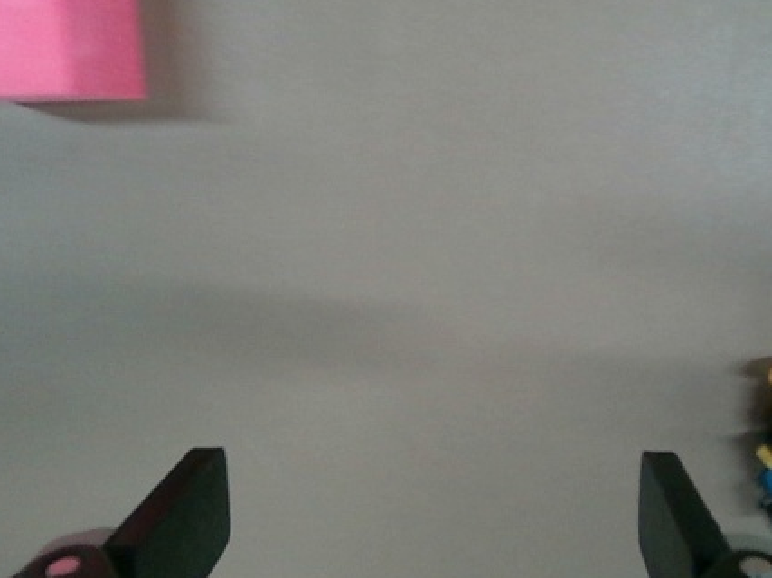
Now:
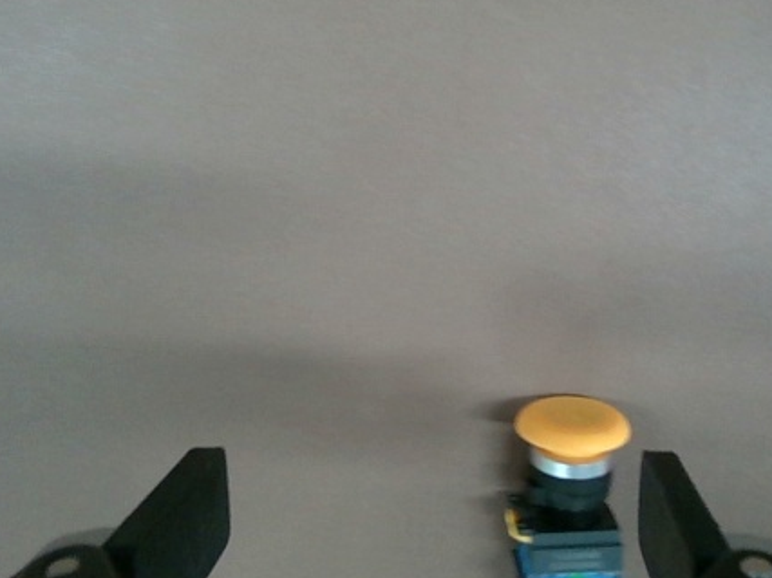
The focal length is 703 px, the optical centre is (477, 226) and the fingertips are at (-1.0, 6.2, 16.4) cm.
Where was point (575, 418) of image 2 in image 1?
out of view
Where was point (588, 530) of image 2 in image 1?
out of view
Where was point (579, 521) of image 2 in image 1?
out of view
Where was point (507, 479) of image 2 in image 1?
[762, 421]
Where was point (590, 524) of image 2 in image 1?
out of view
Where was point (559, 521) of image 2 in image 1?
out of view
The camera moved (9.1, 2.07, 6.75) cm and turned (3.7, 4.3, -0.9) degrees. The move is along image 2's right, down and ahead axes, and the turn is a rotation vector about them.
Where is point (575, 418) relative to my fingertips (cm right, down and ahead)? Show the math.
In image 1: out of view, so can't triangulate
Depth ≈ 24.0 cm
Right of the camera = (x - centre x) · depth / focal length = (575 - 477) · 24.0 / 703 = 3.3 cm
Down from the camera = (y - centre y) · depth / focal length = (418 - 226) · 24.0 / 703 = 6.6 cm
Offset = (right, down, depth) - fingertips = (3.3, 6.6, 24.0) - (-1.0, 6.2, 16.4) = (4.3, 0.4, 7.6) cm
Is that point where the fingertips would close? no
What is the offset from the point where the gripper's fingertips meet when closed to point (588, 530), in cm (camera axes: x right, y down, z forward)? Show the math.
In image 1: out of view, so can't triangulate
Depth ≈ 23.4 cm
Right of the camera = (x - centre x) · depth / focal length = (588 - 477) · 23.4 / 703 = 3.7 cm
Down from the camera = (y - centre y) · depth / focal length = (530 - 226) · 23.4 / 703 = 10.1 cm
Offset = (right, down, depth) - fingertips = (3.7, 10.1, 23.4) - (-1.0, 6.2, 16.4) = (4.7, 3.9, 7.0) cm
Is that point where the fingertips would close? no
